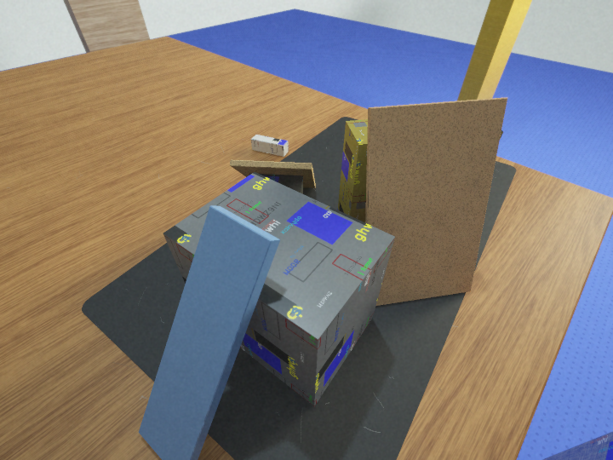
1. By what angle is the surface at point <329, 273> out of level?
0°
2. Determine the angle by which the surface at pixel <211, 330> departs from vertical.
37°
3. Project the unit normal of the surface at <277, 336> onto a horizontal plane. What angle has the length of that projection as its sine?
90°
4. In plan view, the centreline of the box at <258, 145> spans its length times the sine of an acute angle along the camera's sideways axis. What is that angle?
69°
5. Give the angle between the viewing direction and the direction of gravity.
45°
